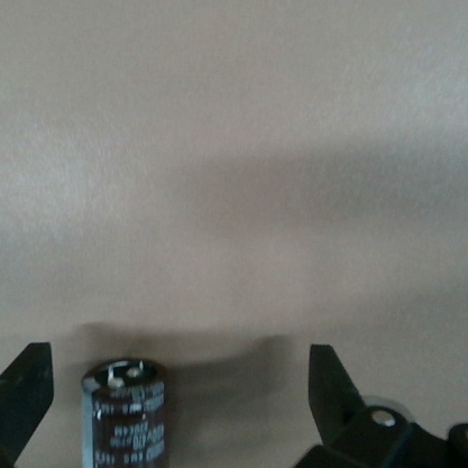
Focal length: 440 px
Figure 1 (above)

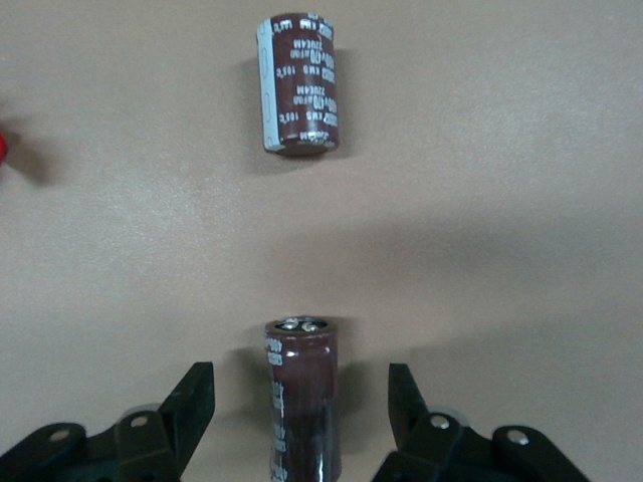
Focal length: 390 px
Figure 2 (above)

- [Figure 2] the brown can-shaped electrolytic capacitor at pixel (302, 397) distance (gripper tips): 20mm.
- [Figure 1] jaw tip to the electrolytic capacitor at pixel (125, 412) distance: 32mm.
